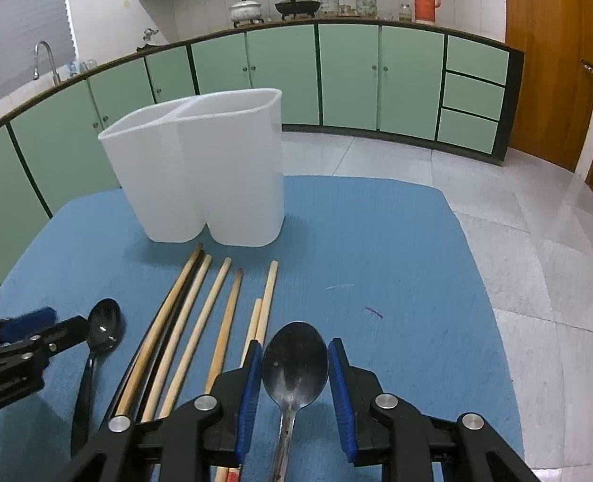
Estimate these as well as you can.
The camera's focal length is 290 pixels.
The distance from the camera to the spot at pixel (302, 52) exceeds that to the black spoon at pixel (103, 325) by 131.8 cm.
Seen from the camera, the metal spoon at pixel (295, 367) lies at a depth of 10.6 cm.
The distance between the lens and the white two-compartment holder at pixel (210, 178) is 20.4 cm.
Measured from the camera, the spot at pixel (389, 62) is 136.4 cm away.
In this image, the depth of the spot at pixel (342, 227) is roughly 26.3 cm.
